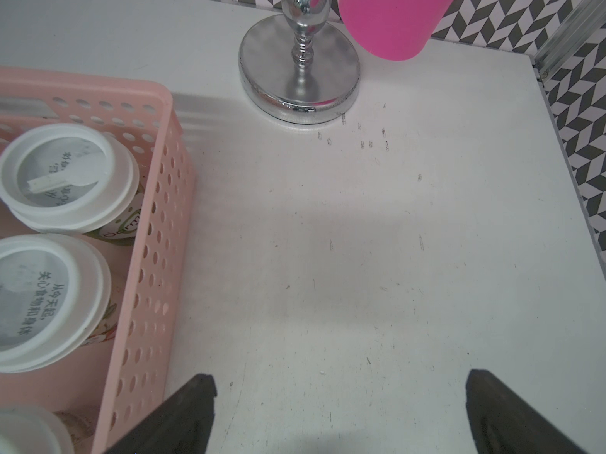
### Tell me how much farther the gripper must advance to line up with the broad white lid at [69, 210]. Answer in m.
0.084 meters

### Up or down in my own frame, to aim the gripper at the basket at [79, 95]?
up

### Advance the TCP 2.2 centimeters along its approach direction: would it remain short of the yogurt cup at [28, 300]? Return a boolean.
true

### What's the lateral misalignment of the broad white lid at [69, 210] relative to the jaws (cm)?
left 16.0 centimeters

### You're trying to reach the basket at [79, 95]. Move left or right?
left

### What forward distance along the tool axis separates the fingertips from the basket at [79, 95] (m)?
0.142 meters

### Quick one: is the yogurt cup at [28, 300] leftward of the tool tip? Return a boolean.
true

